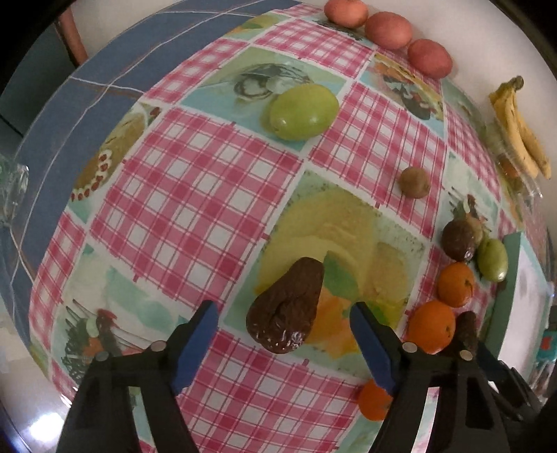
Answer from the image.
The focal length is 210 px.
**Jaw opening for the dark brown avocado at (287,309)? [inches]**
Roughly 1.1in.

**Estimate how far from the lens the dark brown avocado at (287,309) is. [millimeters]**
Roughly 95mm.

